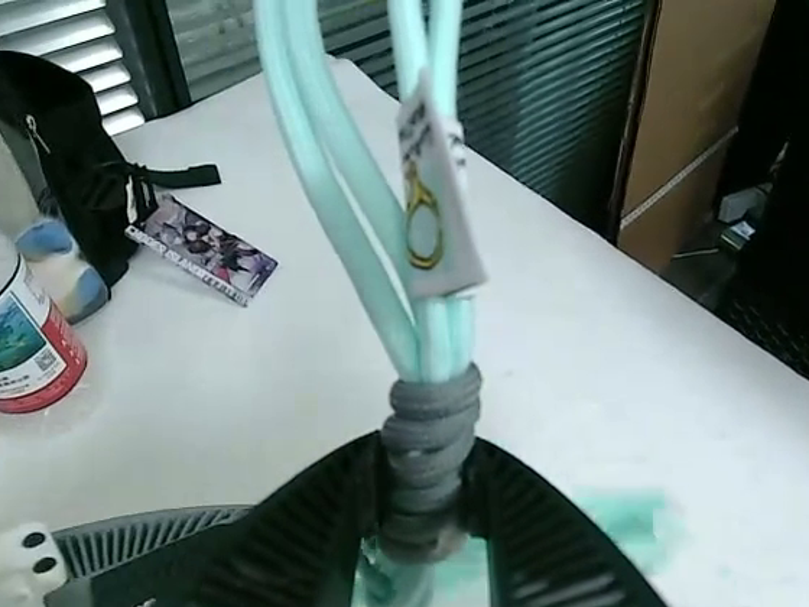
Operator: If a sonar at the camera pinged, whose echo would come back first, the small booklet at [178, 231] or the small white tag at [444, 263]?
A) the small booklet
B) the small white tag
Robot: B) the small white tag
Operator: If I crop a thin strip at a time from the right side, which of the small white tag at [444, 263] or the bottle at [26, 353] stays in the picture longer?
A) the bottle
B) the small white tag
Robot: A) the bottle
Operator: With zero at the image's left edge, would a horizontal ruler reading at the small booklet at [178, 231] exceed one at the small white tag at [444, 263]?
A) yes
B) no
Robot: B) no
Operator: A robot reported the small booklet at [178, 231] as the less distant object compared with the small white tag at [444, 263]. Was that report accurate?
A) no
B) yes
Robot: A) no
